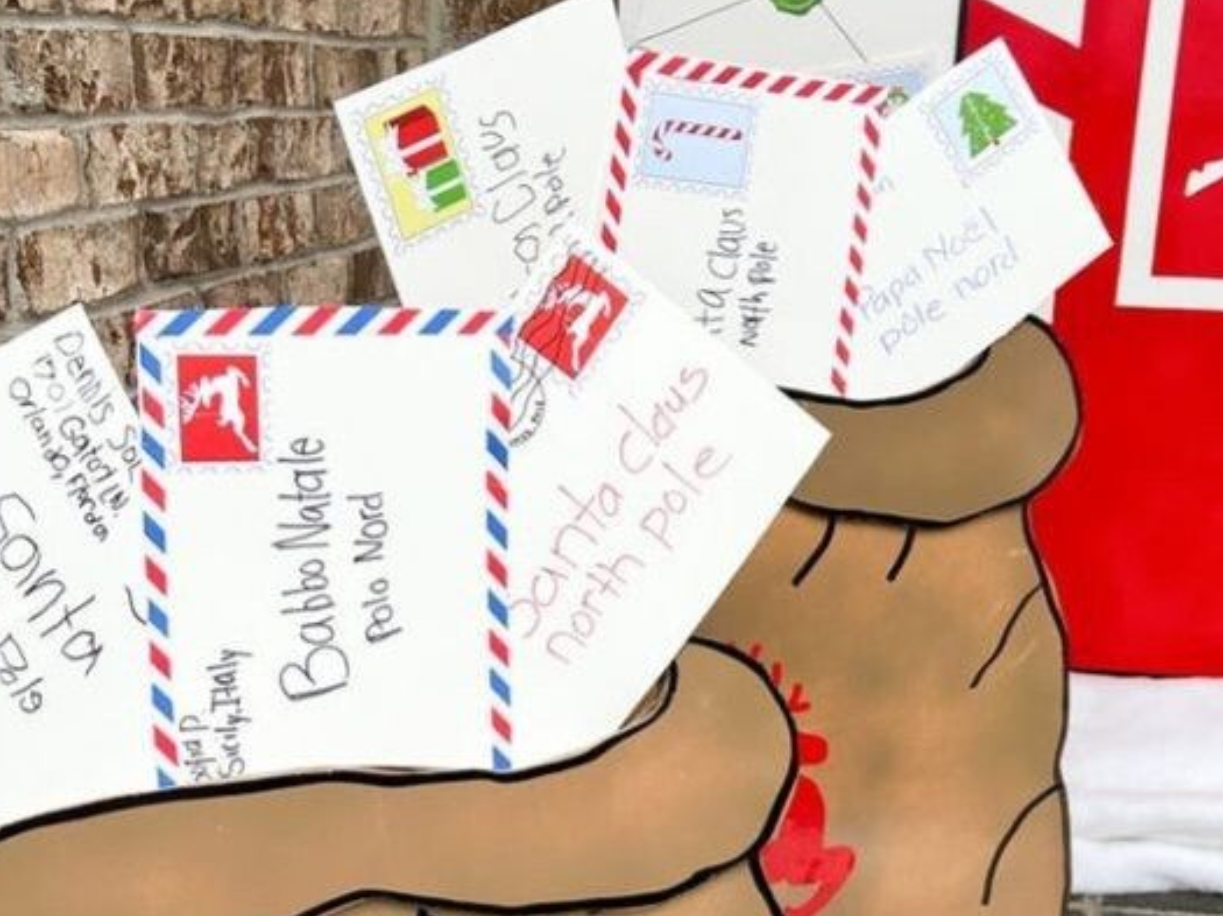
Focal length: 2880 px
Does the envelope with postage stamp at pixel (488, 150) stretch wider than 0.1 m?
A) Yes B) No
A
From this photo, how wide is the colorful rectangular stamp at pixel (420, 164)?
A) 0.09 m B) 0.13 m
A
What distance separates the colorful rectangular stamp at pixel (420, 164) from the white envelope at pixel (625, 490)?
A) 1.17 m B) 0.57 m
B
Give me the range from the camera to the white envelope at pixel (625, 490).
A) 5.49 m B) 2.52 m C) 3.72 m D) 8.10 m
B
Give me the longest visible dimension of the colorful rectangular stamp at pixel (420, 164).
A) 0.30 m B) 0.06 m C) 0.14 m D) 0.65 m
C
What depth would a depth sensor at the camera report for the envelope with postage stamp at pixel (488, 150)?
A) 2.93 m B) 1.45 m
A
